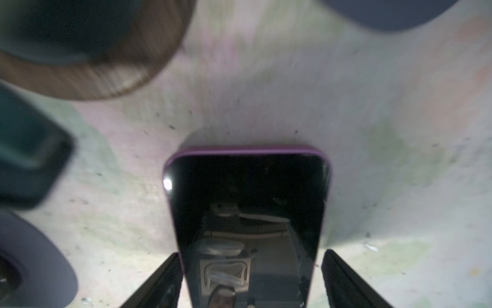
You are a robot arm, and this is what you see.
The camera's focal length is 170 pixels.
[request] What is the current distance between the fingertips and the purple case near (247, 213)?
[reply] 32 mm
